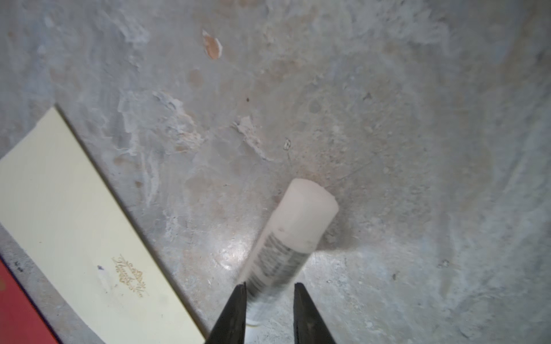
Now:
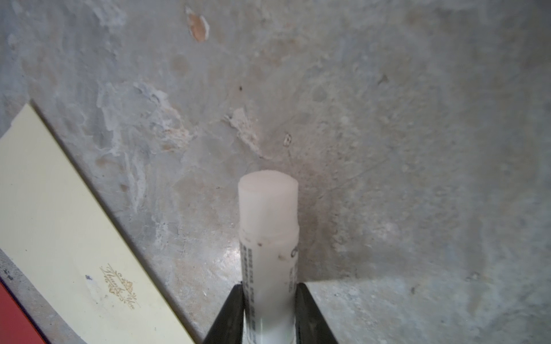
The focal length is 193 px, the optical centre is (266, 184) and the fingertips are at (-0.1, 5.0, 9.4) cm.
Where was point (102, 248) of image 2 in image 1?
[115, 240]
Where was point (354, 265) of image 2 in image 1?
[344, 254]
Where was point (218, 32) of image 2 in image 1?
[230, 52]
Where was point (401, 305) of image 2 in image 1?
[384, 290]
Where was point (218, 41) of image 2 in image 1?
[230, 60]
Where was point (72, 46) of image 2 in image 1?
[98, 58]
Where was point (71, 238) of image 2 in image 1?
[85, 231]
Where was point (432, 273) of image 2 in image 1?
[409, 261]
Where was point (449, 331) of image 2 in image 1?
[425, 312]
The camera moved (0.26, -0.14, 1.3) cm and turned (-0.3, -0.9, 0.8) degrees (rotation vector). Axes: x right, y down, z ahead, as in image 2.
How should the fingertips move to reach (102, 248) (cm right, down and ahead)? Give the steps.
In image 1: (115, 240)
Lens distortion: small
Without the rotation = (115, 240) rotated by (0.3, 0.9, -0.8) degrees = (121, 240)
Disparity in x = 121 - 102 = 19 px
Pixels from centre = 121 - 266 = -145 px
Depth = (focal length * move right - pixels from centre * move ahead) / disparity = (193 * 0.26 - (-145) * 1.3) / 19 = (50.18 - (-188.5)) / 19 = 238.68 / 19 = 12.6 cm
Right of the camera ≈ -10.7 cm
Down from the camera ≈ 3.9 cm
Offset = (right, down, depth) - fingertips = (-10.7, 3.9, 12.6) - (-0.1, 5.0, 9.4) = (-10.6, -1.1, 3.2) cm
Is that point where the fingertips would close? no
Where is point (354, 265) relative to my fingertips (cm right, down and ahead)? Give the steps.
In image 1: (344, 254)
Lens distortion: small
Without the rotation = (344, 254) rotated by (0.3, 0.9, -0.8) degrees = (348, 252)
Disparity in y = 252 - 265 = -13 px
Pixels from centre = 252 - 184 = 68 px
Depth = (focal length * move down - pixels from centre * move ahead) / disparity = (193 * (-0.14) - 68 * 1.3) / (-13) = (-27.02 - 88.4) / (-13) = -115.42 / (-13) = 8.9 cm
Right of the camera ≈ 4.1 cm
Down from the camera ≈ 3.5 cm
Offset = (right, down, depth) - fingertips = (4.1, 3.5, 8.9) - (-0.1, 5.0, 9.4) = (4.2, -1.5, -0.5) cm
Is that point where the fingertips would close? maybe
